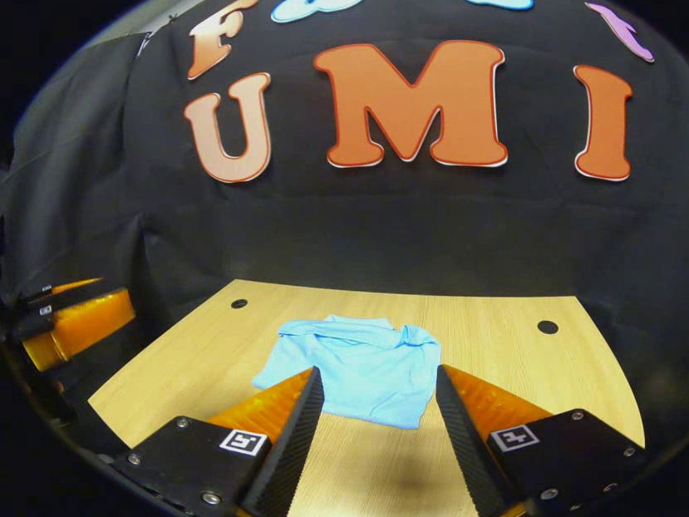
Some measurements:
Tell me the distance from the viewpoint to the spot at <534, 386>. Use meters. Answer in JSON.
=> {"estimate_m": 0.241}
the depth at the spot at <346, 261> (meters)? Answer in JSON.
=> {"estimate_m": 0.479}
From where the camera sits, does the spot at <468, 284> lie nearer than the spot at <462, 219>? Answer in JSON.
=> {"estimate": false}
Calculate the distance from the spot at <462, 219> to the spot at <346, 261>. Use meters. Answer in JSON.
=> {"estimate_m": 0.217}
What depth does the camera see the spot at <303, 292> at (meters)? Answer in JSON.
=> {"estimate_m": 0.585}
